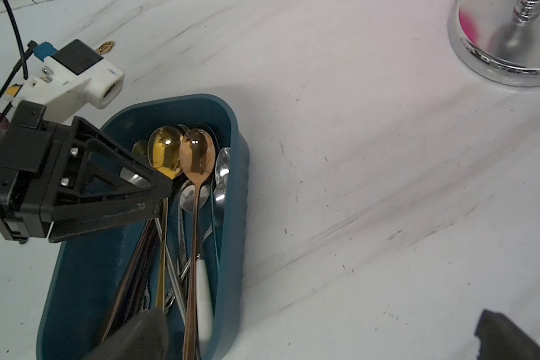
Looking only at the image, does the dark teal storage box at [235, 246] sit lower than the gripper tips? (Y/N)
N.
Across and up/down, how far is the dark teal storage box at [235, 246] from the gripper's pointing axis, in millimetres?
Move 80 millimetres left and 129 millimetres down.
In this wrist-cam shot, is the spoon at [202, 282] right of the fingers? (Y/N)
N
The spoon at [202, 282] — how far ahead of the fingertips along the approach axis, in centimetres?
That'd be 16.2 centimetres.
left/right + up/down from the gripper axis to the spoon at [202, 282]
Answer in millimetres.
It's 113 millimetres left and 163 millimetres down in the gripper's frame.
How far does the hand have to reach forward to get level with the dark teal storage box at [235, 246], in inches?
Close to 6.7 inches.
